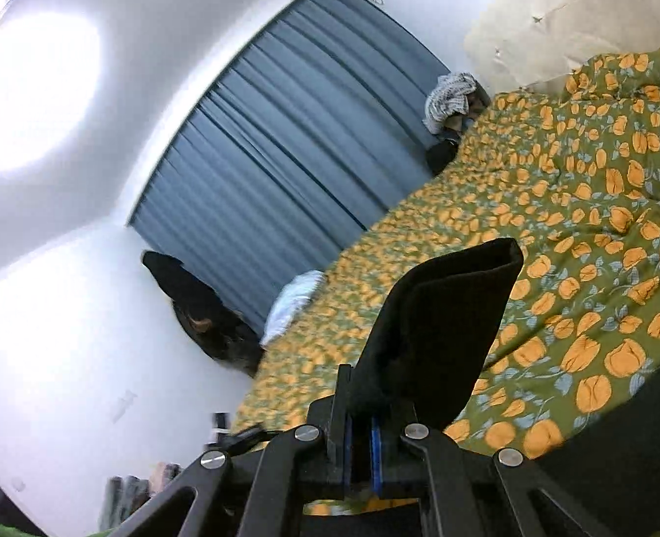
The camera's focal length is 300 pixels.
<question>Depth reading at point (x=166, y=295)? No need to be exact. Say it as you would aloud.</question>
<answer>two hundred sixty-nine centimetres</answer>
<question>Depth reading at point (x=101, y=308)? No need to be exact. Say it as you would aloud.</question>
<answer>two hundred six centimetres</answer>
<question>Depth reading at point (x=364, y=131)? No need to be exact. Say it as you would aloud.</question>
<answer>two hundred sixteen centimetres</answer>
